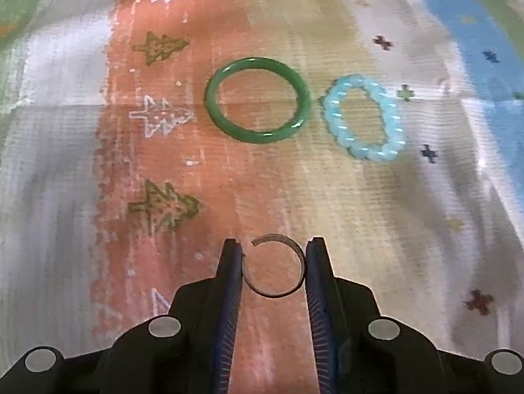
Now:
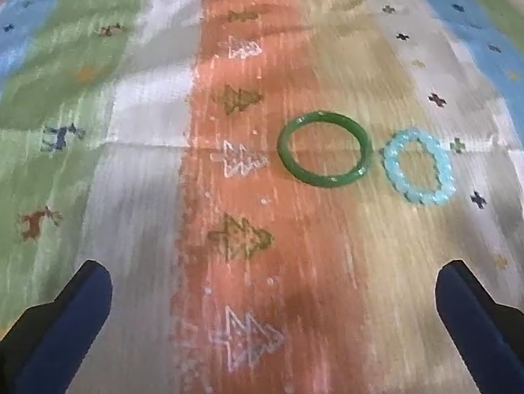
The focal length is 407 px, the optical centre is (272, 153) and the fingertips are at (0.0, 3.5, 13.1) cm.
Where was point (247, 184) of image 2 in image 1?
[170, 145]
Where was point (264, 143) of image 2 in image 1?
[189, 95]
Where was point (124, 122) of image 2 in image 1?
[37, 82]
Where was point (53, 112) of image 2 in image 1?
out of view
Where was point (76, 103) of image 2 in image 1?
out of view
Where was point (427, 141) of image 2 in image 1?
[371, 88]
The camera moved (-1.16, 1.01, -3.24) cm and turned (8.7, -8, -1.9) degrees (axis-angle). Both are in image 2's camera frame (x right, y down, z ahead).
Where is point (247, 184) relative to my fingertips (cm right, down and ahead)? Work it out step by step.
Match in image 1: (170, 145)
Lens distortion: small
Corrected for the turn = (170, 145) rotated by (-8.7, 8, 1.9) degrees = (228, 204)
Shift in y = 204 - 184 = 20 px
Pixels from centre = 204 - 153 = 51 px
Depth = (focal length × move down - pixels from centre × move ahead) / shift = (407 × 1.01 - 51 × (-3.24)) / 20 = (411.07 - (-165.24)) / 20 = 576.31 / 20 = 28.8 cm
Right of the camera = (x - centre x) × depth / focal length = (247 - 272) × 28.8 / 407 = -1.8 cm
Down from the camera = (y - centre y) × depth / focal length = (184 - 153) × 28.8 / 407 = 2.2 cm
Offset = (right, down, depth) - fingertips = (-1.8, 2.2, 28.8) - (0.0, 3.5, 13.1) = (-1.8, -1.3, 15.7) cm
Between the fingers? no
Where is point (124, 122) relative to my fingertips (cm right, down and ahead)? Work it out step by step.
Match in image 1: (37, 82)
Lens distortion: too large to triangulate
Estimated depth ≈ 31.4 cm
Right of the camera ≈ -12.0 cm
Down from the camera ≈ -2.6 cm
Offset = (right, down, depth) - fingertips = (-12.0, -2.6, 31.4) - (0.0, 3.5, 13.1) = (-12.0, -6.1, 18.3) cm
Between the fingers? no
